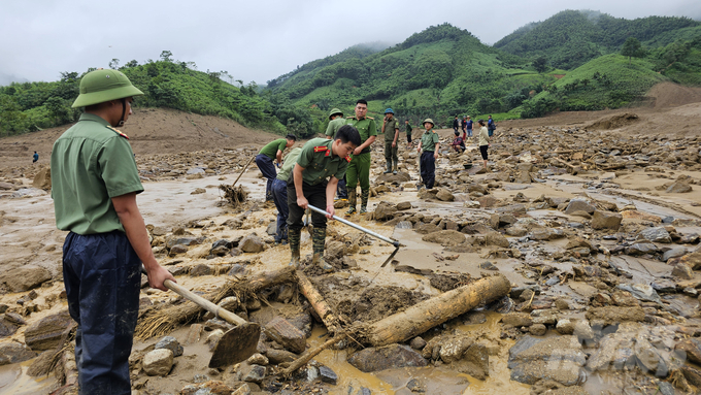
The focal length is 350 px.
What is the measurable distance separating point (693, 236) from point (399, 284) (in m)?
3.73

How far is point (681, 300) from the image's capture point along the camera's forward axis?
303 cm

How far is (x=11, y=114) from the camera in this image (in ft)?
72.9

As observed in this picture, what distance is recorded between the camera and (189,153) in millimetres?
20250

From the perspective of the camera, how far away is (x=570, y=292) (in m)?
3.32

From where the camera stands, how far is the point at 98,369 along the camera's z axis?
170 centimetres

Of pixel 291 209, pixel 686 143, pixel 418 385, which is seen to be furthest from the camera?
pixel 686 143

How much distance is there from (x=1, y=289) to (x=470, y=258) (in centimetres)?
541

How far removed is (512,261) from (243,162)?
49.4ft

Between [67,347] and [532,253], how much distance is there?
4.74 metres

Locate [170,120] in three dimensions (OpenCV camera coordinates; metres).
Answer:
(-13.53, -5.81, 26.42)

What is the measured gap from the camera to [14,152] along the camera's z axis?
1856 cm

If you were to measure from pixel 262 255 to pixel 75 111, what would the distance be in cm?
2688

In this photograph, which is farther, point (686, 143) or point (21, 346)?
point (686, 143)

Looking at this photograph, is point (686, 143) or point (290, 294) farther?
point (686, 143)

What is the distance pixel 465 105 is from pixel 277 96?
28469mm

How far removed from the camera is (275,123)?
38.1 m

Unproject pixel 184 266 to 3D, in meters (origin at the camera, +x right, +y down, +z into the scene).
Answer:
(-2.10, 0.87, 4.43)

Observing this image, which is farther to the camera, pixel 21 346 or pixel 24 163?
pixel 24 163

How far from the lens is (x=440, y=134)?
3206cm

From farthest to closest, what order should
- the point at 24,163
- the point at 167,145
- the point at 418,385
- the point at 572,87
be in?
the point at 572,87 → the point at 167,145 → the point at 24,163 → the point at 418,385

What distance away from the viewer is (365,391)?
7.58 ft

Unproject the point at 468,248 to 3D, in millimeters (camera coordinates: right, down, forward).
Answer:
(1550, 663, 4613)
